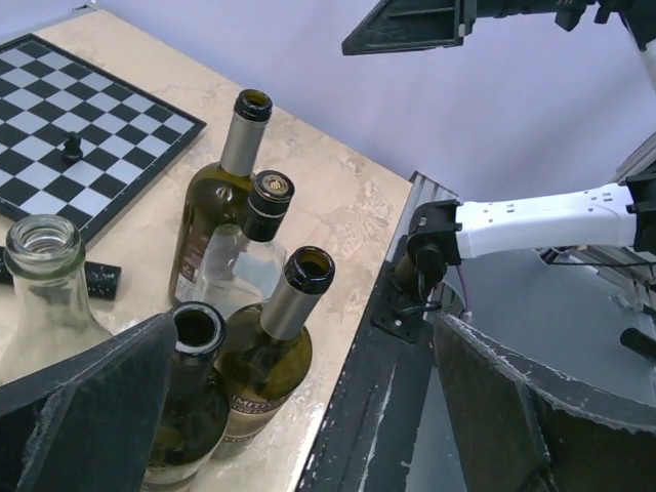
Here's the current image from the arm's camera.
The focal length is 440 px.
Distance of the point at column 417, row 109 from the lens? Answer in a sentence.
Answer: I'd say 80.1 cm.
What is the depth separation between the point at column 215, row 210 and the point at column 38, row 146, the farther of the two? Answer in a sentence.
Answer: The point at column 38, row 146 is farther by 17.9 cm.
Determine whether the point at column 240, row 87 is positioned farther from the camera than the point at column 548, row 36.
Answer: Yes.
